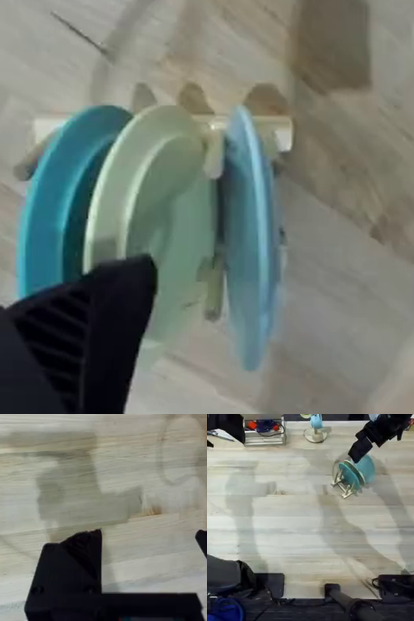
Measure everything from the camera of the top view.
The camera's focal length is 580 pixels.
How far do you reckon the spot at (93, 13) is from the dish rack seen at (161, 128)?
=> 3.6 inches
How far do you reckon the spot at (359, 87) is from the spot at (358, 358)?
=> 6.6 inches
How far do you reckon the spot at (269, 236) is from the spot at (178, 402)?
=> 7.8 inches
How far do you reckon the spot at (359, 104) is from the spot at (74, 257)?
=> 6.4 inches
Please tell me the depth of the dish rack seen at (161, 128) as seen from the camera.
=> 9.2 inches
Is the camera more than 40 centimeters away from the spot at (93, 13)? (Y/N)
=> N
